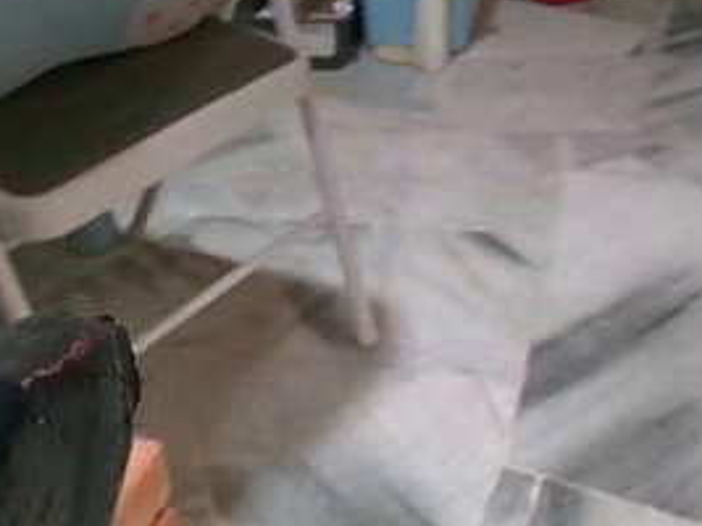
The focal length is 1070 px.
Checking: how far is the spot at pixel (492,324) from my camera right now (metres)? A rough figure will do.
1.3 m
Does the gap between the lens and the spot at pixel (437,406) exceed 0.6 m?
yep
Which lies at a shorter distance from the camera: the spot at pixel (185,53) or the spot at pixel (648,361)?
the spot at pixel (185,53)
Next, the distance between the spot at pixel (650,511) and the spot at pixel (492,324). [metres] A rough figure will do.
0.3 m
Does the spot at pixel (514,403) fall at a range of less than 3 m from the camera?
yep
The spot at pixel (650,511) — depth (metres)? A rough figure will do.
1.1 m
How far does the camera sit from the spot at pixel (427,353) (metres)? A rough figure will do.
1.3 m
